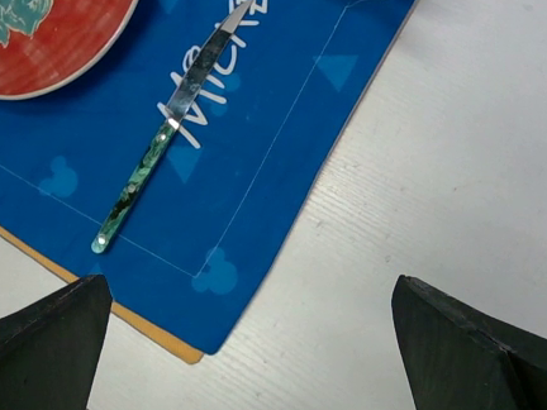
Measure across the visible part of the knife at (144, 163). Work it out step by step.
Actual size ≈ 22.7 cm
Endpoints: (93, 251), (239, 3)
Apparent size = sqrt((239 - 93)^2 + (251 - 3)^2) = 288 px
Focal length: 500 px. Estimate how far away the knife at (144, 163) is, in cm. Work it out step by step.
Depth = focal length * actual size / apparent size = 500 * 22.7 / 288 = 39.4 cm
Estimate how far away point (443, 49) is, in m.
0.361
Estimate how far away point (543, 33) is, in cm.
34.8
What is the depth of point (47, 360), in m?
0.106
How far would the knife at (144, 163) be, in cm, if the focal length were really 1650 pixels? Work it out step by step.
Depth = focal length * actual size / apparent size = 1650 * 22.7 / 288 = 130.1 cm
